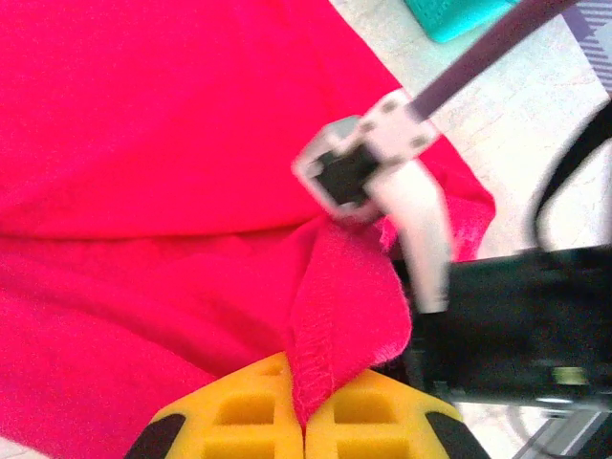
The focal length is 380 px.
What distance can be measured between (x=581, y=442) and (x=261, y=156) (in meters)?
0.386

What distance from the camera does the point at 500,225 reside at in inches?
14.86

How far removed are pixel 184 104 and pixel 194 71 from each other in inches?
1.30

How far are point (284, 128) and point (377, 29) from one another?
16.4 centimetres

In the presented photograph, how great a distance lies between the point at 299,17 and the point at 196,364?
1.008 ft

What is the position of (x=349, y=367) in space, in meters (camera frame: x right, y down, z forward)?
(0.010, 0.028, 0.078)

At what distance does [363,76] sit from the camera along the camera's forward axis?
1.138ft

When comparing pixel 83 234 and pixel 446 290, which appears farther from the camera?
pixel 83 234

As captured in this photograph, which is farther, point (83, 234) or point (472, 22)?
point (472, 22)

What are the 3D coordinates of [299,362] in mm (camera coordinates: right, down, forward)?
(0, 28, 81)

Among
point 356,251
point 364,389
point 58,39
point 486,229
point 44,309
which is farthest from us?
point 486,229

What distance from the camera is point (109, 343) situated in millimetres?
238

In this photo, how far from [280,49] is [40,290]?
266mm

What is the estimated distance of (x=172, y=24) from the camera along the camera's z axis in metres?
0.309

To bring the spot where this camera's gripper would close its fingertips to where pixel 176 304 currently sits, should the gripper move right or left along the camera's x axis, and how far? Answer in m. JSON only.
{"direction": "left", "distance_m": 0.085}

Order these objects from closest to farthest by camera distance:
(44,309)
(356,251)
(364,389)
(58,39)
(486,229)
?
1. (364,389)
2. (356,251)
3. (44,309)
4. (58,39)
5. (486,229)

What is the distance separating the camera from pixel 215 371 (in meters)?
0.243

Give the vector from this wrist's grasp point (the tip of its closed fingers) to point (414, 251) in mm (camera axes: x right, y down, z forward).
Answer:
(41, -28, 44)

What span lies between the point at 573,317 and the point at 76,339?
0.261 metres

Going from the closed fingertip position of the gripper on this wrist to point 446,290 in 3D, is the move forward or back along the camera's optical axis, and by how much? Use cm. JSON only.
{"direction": "forward", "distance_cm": 5.0}

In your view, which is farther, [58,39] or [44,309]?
[58,39]

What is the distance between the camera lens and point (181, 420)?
6.1cm

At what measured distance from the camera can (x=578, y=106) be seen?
17.99 inches

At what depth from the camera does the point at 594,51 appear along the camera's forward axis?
1.713ft

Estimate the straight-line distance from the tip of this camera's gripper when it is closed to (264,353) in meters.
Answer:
0.161

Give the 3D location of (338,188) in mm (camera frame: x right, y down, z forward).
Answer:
(14, -15, 135)

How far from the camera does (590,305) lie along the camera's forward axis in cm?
12.2
